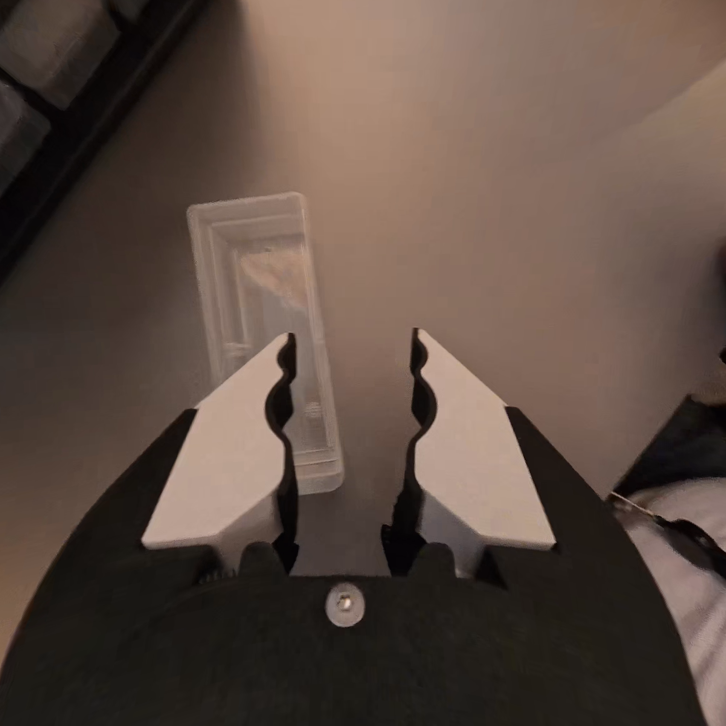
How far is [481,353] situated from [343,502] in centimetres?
12.4

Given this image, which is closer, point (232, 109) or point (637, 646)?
point (637, 646)

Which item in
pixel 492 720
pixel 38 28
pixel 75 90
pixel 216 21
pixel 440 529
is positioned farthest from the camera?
pixel 216 21

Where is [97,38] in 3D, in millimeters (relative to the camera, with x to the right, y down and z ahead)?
(-134, -163, 171)

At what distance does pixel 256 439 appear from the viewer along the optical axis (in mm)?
83

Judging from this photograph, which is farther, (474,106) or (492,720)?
(474,106)

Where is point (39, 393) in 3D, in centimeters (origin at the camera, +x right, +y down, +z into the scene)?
(-19.4, 1.8, 20.1)

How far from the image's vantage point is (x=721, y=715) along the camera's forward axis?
8.08 inches

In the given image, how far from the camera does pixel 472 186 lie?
21.0 centimetres

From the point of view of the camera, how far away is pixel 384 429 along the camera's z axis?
20.9 centimetres

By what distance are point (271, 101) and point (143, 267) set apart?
0.409ft

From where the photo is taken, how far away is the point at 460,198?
210mm

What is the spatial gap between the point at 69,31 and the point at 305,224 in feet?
0.419

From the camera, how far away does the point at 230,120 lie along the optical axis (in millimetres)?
204

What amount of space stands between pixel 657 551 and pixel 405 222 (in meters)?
0.295

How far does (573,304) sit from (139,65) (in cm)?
27.9

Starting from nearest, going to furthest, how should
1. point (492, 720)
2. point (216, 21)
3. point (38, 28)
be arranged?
point (492, 720), point (38, 28), point (216, 21)

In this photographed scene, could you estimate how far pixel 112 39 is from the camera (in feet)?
0.585

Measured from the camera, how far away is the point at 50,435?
0.659 ft

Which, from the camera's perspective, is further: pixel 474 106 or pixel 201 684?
pixel 474 106

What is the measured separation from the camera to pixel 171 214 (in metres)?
0.203

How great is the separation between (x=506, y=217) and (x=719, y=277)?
136 mm

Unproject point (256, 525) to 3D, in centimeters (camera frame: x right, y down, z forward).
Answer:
(-2.2, 3.3, 6.9)
